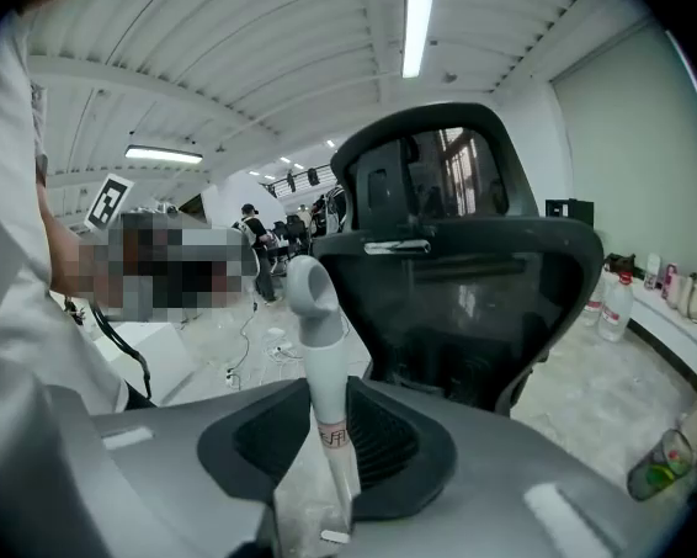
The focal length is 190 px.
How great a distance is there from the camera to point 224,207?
10.995ft

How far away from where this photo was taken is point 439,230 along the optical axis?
0.200m

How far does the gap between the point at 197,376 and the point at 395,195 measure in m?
2.161

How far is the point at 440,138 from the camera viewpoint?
0.608 ft

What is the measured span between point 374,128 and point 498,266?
238mm

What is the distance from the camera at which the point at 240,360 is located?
61.43 inches

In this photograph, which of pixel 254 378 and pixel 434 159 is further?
pixel 254 378

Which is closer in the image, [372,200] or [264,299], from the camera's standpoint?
[372,200]

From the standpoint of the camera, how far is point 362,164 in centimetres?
21.3

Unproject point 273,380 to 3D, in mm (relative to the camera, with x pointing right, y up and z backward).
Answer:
(-582, -797, -1282)

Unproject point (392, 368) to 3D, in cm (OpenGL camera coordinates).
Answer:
(13.6, -27.2, -52.6)

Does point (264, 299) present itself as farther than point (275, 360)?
Yes

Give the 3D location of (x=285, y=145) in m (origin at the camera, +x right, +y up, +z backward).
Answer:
(-1.052, 2.299, -2.723)

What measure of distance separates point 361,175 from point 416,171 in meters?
0.069

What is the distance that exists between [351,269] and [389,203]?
215 millimetres

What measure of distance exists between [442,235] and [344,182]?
0.673 ft

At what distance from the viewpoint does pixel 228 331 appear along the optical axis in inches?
84.90

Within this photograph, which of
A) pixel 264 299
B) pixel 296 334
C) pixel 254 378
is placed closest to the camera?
pixel 254 378

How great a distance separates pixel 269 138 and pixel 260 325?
9.776ft

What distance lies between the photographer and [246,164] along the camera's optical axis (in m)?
2.967

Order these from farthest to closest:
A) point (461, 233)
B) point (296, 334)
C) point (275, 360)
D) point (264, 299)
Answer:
point (264, 299) > point (296, 334) > point (275, 360) > point (461, 233)

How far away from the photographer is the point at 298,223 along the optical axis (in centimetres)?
362.1

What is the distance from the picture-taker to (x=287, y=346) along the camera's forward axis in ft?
5.437
